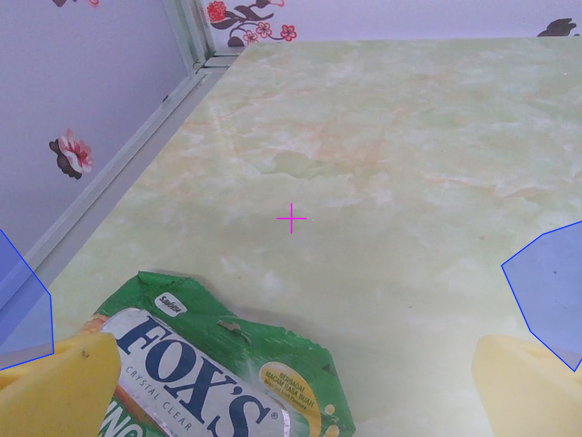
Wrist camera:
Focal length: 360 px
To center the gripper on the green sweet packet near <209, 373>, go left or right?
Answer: Left.
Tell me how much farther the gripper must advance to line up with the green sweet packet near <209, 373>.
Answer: About 2.6cm.
